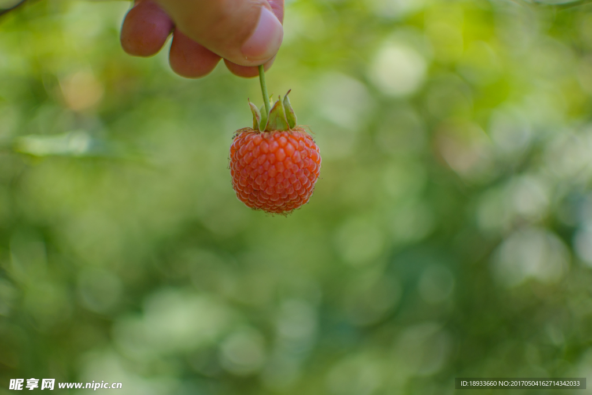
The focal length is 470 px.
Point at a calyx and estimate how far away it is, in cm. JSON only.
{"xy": [274, 117], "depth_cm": 11.4}
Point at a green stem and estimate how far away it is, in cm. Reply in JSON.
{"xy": [264, 89], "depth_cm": 9.9}
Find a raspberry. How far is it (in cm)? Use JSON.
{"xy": [274, 161], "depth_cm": 11.2}
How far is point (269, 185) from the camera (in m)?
0.11
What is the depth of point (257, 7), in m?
0.10
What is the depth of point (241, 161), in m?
0.12
